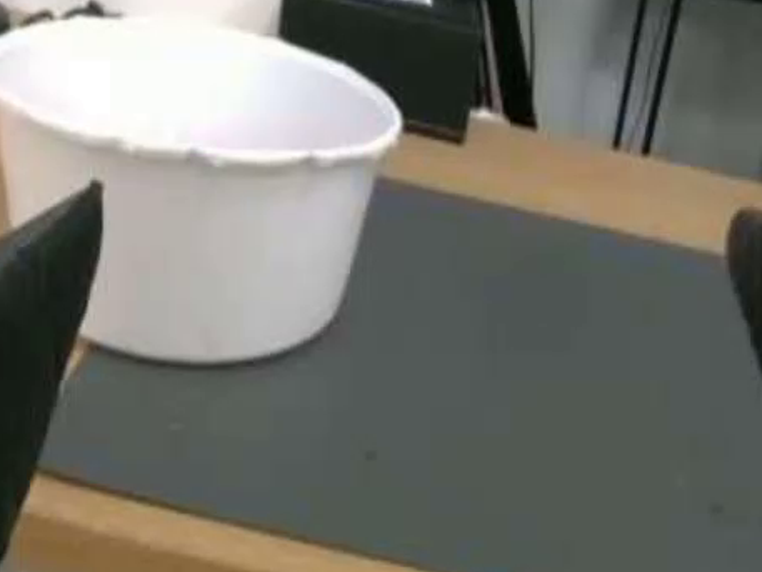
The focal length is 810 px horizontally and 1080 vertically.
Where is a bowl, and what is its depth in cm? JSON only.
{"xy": [192, 175], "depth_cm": 35.6}
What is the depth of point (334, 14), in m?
0.787
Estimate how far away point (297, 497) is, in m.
0.342
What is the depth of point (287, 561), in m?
0.315
